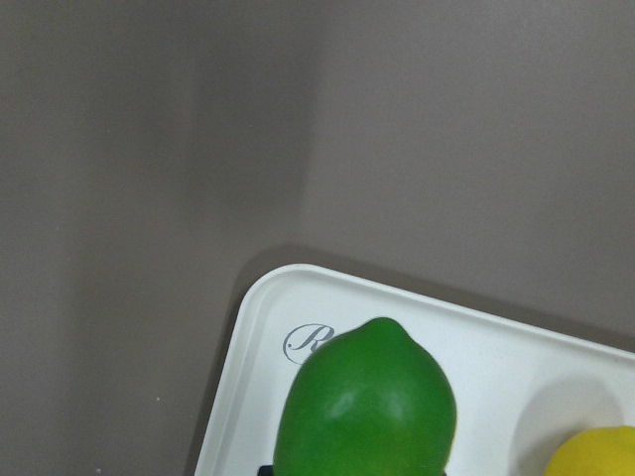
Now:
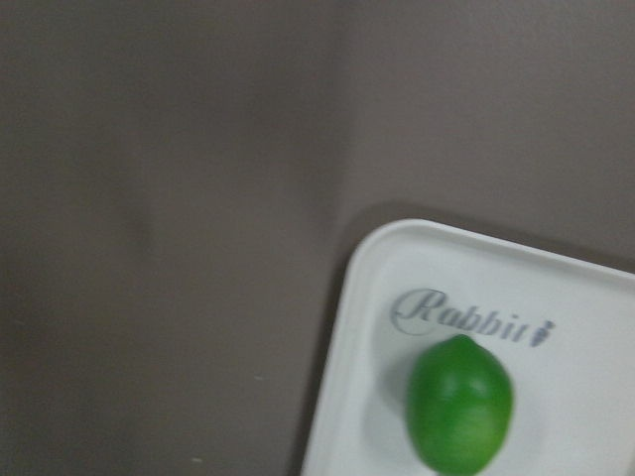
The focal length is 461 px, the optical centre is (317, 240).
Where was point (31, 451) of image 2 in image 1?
out of view
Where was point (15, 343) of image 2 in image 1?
out of view
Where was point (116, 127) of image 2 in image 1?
out of view
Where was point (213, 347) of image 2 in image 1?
out of view
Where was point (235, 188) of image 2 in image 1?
out of view
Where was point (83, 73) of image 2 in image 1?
out of view
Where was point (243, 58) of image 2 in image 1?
out of view
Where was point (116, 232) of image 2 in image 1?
out of view
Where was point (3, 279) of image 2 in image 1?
out of view
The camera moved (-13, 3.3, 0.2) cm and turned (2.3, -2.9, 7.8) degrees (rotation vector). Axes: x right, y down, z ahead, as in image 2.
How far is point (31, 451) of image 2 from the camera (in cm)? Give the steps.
In image 1: out of view, so can't triangulate
Depth ≈ 28.7 cm
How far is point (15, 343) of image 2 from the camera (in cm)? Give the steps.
In image 1: out of view, so can't triangulate
Depth ≈ 27.6 cm
